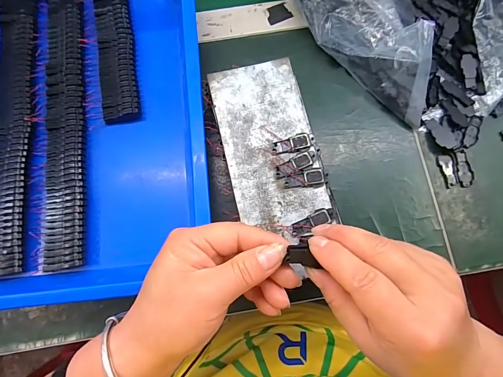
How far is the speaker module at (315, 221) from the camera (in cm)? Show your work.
Endpoints: (291, 230), (334, 211)
Physical span ≈ 4.0 cm
Apparent span = √((334 - 291)² + (230 - 211)²) = 47 px
Focal length ≈ 320 px
Depth = focal length × physical span / apparent span = 320 × 4.0 / 47 = 27.2 cm
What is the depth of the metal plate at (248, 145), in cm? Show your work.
Endpoints: (239, 67), (294, 244)
Physical span ≈ 16.5 cm
Apparent span = √((294 - 239)² + (244 - 67)²) = 185 px
Depth = focal length × physical span / apparent span = 320 × 16.5 / 185 = 28.5 cm
